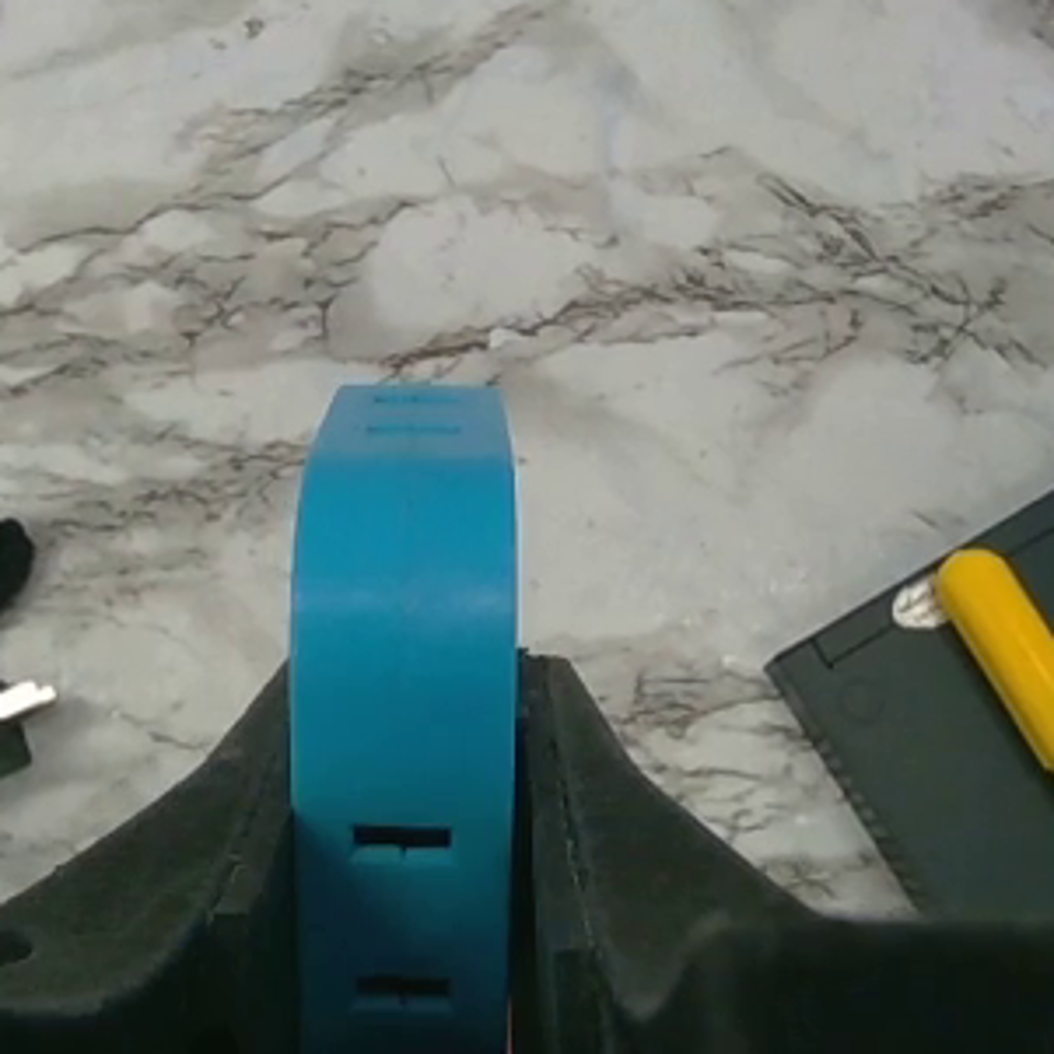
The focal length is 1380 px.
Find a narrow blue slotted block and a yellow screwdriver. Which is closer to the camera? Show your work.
Narrow blue slotted block: at (404, 555), depth ~ 9.7 cm
Yellow screwdriver: at (1013, 642), depth ~ 33.6 cm
Comparison: 9.7 < 33.6
Answer: narrow blue slotted block
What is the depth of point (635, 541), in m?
0.390
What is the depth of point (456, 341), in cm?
40.9
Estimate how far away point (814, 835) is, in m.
0.368
